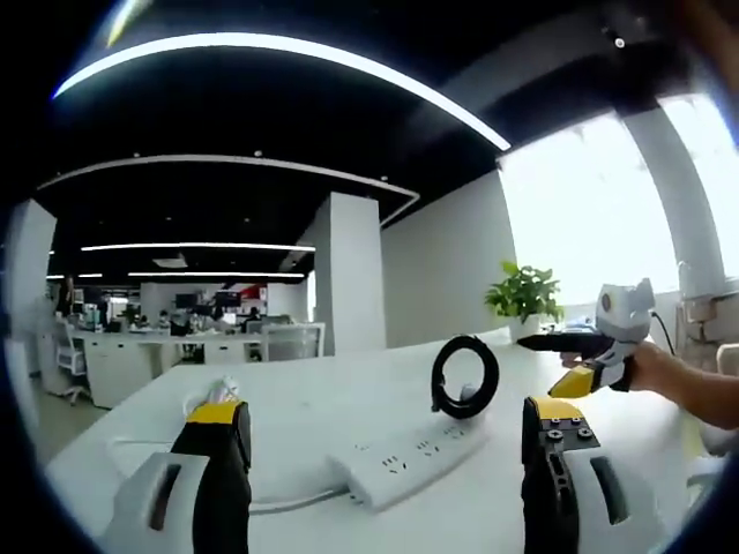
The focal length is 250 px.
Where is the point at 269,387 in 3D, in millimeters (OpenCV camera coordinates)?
(-273, 240, 522)

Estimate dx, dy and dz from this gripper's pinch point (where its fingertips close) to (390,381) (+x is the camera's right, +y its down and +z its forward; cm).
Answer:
(2.8, 17.7, 45.1)

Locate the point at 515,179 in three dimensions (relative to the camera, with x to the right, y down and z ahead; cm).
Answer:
(147.0, -120.0, 217.0)

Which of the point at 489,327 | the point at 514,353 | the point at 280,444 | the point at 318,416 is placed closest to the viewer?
the point at 280,444

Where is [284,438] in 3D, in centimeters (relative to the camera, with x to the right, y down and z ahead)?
(-13.4, 20.7, 27.7)

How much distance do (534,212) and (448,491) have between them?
8.418 ft

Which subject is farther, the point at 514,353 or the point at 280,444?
the point at 514,353

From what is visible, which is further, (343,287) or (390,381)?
(343,287)

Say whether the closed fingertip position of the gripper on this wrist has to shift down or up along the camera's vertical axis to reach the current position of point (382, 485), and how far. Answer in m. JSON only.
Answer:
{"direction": "down", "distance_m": 0.114}

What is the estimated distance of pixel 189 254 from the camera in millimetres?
4011

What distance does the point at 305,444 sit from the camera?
10.37 inches

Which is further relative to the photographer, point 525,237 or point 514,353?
point 525,237

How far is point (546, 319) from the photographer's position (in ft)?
2.758

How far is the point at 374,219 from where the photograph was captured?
2943mm

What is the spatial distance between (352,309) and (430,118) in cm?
216.4

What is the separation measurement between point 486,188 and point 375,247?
1490 millimetres

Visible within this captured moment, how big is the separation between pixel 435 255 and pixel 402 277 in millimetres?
683

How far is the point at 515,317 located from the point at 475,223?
1.960 m

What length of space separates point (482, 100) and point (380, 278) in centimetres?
223.8

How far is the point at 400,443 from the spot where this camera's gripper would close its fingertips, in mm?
152

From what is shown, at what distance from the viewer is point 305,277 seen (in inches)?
198.61

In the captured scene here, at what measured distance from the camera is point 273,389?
50.2 cm

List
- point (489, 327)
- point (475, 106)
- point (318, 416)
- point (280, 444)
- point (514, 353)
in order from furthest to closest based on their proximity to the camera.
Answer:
point (489, 327) > point (475, 106) > point (514, 353) > point (318, 416) > point (280, 444)

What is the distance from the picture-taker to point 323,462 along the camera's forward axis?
0.740 ft

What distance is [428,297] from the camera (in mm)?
3079

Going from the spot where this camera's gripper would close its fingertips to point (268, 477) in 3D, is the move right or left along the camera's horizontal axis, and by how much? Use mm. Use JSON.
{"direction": "left", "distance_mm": 115}

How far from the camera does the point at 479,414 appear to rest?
272mm
